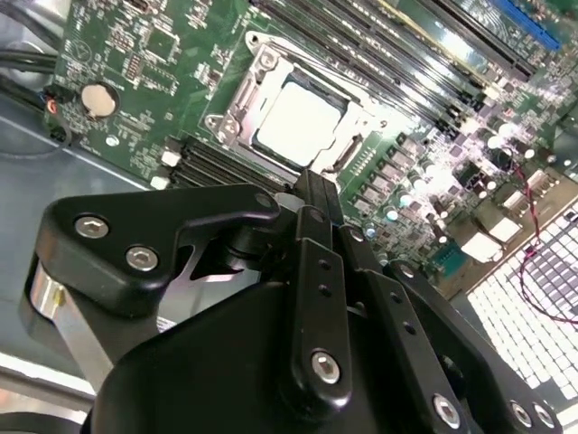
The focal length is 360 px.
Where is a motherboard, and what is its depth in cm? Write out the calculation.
Location: (428, 106)
Edges: (78, 138), (555, 138)
Apparent span = 555 - 78 = 477 px
True span ≈ 31.4 cm
Depth = focal length × true span / apparent span = 360 × 31.4 / 477 = 23.7 cm
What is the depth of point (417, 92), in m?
0.215
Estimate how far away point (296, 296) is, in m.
0.078
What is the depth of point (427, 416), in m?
0.061
